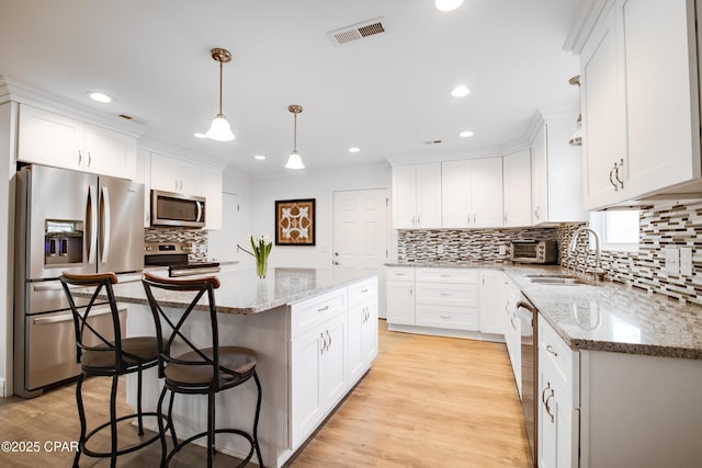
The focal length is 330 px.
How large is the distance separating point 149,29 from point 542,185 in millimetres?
3309

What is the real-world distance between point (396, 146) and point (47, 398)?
13.1 feet

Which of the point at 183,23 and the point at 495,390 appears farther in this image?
the point at 495,390

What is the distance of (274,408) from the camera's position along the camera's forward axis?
1697 mm

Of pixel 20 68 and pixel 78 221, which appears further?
pixel 78 221

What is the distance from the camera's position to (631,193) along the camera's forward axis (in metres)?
1.28

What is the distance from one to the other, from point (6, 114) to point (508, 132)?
14.5 feet

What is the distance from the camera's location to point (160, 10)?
1684 mm

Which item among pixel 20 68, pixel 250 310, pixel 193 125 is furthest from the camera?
pixel 193 125

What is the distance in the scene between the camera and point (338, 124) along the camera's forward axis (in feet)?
10.9

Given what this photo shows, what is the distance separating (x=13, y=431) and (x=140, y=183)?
2.21 metres

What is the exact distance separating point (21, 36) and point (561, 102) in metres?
3.75

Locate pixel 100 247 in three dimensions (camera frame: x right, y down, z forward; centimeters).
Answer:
(-218, 11, 289)

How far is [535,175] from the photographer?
3480 mm

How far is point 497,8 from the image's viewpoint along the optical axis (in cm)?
167

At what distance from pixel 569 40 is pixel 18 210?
3931 mm

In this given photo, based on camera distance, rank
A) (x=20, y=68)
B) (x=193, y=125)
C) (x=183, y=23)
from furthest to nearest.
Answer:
(x=193, y=125) → (x=20, y=68) → (x=183, y=23)

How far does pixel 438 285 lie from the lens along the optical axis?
13.6ft

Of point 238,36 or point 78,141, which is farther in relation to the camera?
point 78,141

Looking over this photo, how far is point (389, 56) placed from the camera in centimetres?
210

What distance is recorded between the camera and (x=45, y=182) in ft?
8.38

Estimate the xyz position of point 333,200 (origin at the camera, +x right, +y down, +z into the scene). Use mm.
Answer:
(-272, -544, 5312)

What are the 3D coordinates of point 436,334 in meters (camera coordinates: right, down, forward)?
(1.08, 1.28, 4.21)
